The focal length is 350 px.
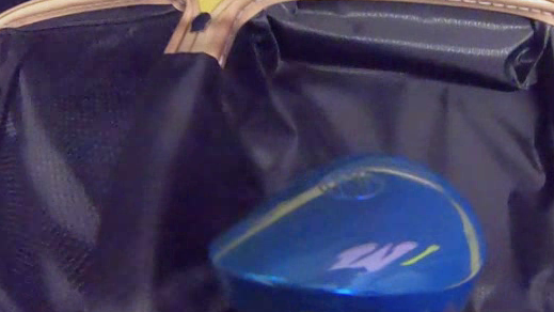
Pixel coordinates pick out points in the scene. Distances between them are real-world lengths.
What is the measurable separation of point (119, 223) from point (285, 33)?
137 mm

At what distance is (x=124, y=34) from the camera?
0.185 m

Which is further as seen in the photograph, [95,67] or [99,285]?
[95,67]

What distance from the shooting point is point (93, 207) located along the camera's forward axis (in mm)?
140

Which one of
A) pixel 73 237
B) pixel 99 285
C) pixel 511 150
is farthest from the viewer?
pixel 511 150

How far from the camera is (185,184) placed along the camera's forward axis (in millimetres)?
132

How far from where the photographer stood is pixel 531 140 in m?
0.164

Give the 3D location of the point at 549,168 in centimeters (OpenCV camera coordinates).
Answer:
(15.7, 1.0, 15.4)

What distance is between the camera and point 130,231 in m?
0.113

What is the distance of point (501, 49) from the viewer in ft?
0.515

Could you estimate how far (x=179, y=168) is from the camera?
132 millimetres

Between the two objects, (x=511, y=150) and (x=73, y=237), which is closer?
(x=73, y=237)

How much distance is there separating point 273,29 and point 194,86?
6.4 centimetres

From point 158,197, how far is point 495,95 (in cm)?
19.6

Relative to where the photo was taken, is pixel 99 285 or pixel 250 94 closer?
pixel 99 285

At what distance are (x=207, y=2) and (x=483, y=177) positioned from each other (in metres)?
0.275

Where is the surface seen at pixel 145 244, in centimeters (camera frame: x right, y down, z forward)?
(-4.8, 3.5, 11.3)

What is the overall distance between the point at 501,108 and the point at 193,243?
189 mm

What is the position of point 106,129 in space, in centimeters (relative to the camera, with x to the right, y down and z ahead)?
(-8.7, -1.4, 15.6)

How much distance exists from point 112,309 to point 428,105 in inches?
7.60

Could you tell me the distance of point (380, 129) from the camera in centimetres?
17.8

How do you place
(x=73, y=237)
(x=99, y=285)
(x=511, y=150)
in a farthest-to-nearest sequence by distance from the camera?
(x=511, y=150) > (x=73, y=237) > (x=99, y=285)

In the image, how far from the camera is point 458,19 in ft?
0.511
